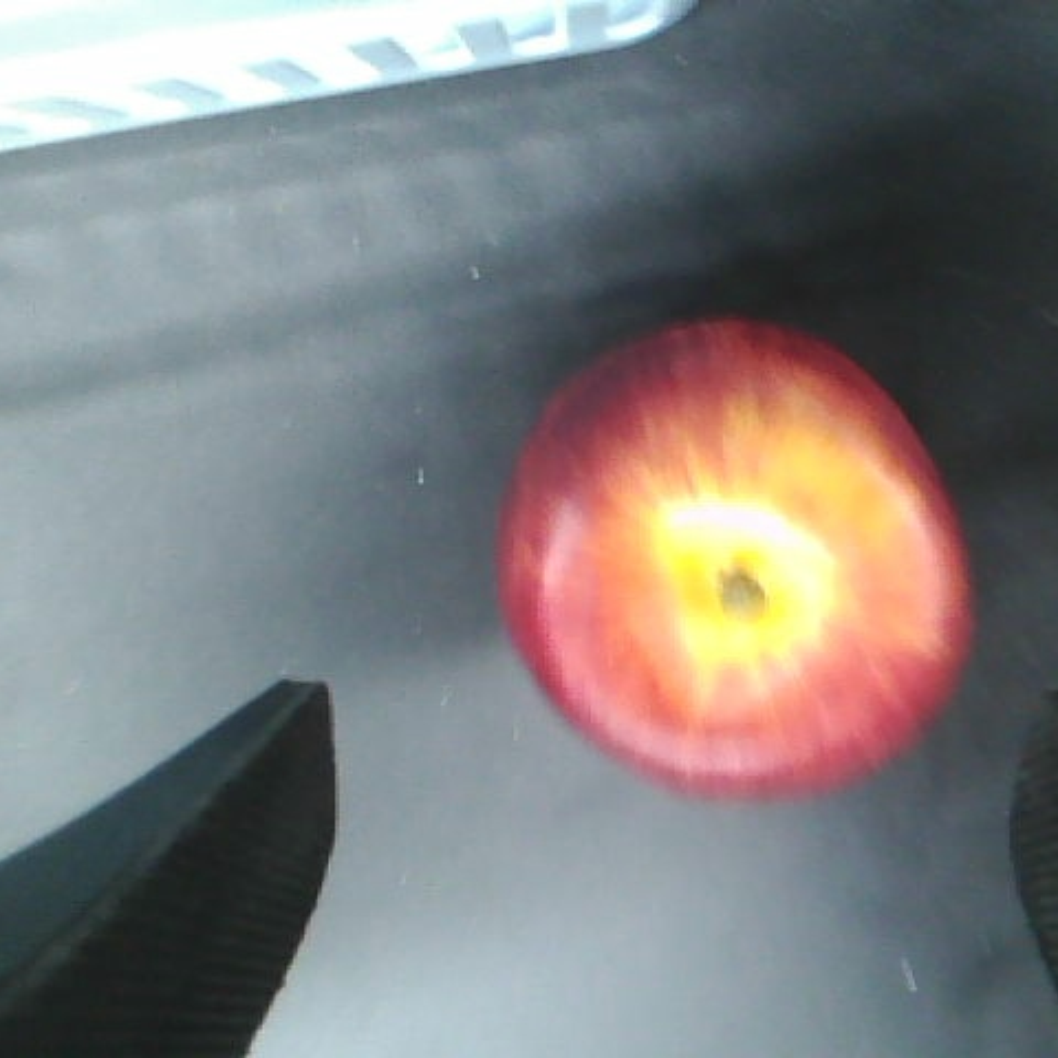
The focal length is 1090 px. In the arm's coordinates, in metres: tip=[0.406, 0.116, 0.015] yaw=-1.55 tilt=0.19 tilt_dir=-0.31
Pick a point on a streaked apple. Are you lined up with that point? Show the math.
Streaked apple: at (735, 563)
Where the gripper would land: (671, 639)
Gap right in the picture ≈ 0.009 m
Gap up in the picture ≈ 0.012 m
Picture right, in the arm's axes = (cos(yaw), sin(yaw)) = (cos(-1.55), sin(-1.55)) = (0.021, -1.000)
Picture up, in the arm's axes = (-sin(yaw), cos(yaw)) = (1.000, 0.021)
Move = gap right × picture right + gap up × picture up = 0.009 × (0.021, -1.000) + 0.012 × (1.000, 0.021) = (0.012, -0.009) m
Goal = tip + move = (0.406, 0.116) + (0.012, -0.009) = (0.418, 0.107) m
Length of the move = √(0.012² + (-0.009)²) = 0.015 m
Lined up (within 0.02 m)? 0.015 < 0.02, so yes
